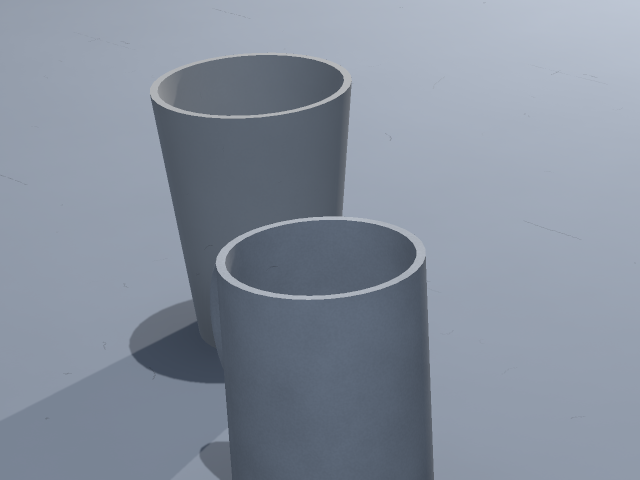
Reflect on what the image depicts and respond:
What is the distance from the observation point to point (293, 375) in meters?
0.700

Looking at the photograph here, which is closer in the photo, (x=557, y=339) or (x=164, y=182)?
(x=557, y=339)

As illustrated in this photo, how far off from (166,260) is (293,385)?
0.884 feet

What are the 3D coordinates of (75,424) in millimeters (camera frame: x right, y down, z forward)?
(-91, 68, 823)

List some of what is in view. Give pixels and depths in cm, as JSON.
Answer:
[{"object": "mug", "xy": [325, 351], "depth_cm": 69.5}]

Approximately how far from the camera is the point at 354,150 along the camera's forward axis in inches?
42.34

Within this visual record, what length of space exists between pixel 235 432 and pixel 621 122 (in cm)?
42.2

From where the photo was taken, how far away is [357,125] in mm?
1108

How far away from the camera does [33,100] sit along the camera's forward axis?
117.0 cm

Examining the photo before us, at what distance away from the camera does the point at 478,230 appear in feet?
3.198

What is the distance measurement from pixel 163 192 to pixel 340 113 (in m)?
0.213

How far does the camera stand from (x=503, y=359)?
33.65 inches

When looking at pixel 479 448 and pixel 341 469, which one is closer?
pixel 341 469

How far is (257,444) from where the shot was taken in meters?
0.718

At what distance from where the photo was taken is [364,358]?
699 mm

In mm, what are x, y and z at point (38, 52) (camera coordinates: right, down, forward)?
(-158, -105, 1247)

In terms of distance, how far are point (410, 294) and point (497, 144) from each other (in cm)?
37.8

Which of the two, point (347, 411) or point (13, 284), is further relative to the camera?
point (13, 284)
